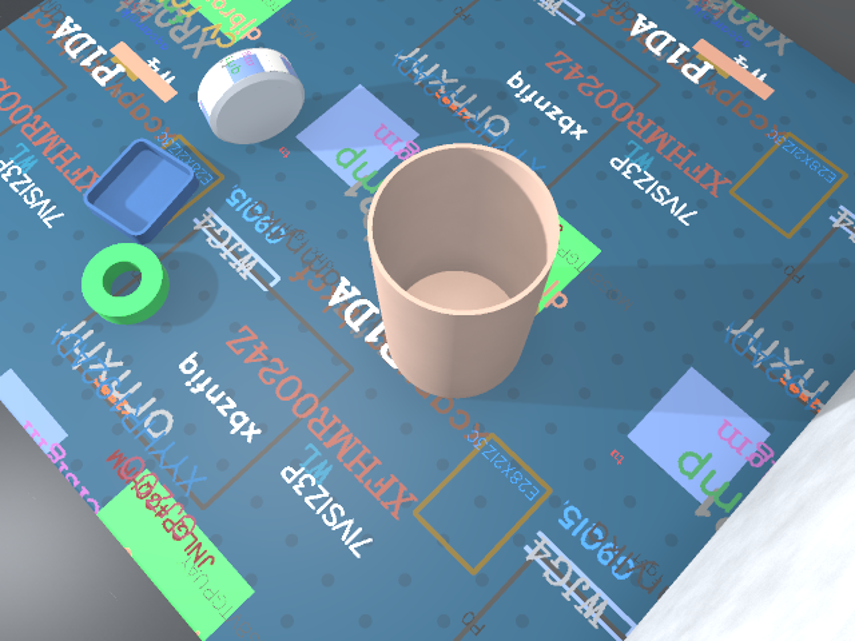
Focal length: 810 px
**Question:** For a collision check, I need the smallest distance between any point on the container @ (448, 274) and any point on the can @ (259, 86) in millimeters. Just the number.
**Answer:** 180

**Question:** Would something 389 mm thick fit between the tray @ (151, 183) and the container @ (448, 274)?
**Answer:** No.

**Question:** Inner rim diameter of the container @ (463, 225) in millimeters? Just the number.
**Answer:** 109

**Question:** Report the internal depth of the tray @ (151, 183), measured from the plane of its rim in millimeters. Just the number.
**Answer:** 14

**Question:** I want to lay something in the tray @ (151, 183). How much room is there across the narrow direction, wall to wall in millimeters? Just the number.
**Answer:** 61

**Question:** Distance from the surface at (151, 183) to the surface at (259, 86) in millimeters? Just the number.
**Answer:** 136

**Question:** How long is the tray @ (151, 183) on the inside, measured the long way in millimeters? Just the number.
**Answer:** 71

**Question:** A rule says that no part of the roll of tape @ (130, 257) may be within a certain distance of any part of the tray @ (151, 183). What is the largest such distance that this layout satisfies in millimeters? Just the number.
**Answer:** 8

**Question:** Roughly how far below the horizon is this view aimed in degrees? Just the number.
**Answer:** 69

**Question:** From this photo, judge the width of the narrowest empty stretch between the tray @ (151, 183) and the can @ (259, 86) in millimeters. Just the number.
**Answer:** 35

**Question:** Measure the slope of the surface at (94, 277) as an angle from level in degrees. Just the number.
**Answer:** 0

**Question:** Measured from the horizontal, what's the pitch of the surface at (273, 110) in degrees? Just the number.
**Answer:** 90

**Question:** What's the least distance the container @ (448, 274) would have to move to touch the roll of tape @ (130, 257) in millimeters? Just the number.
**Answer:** 184

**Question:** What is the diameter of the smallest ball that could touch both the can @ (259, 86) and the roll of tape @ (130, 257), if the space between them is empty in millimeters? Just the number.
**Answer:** 112

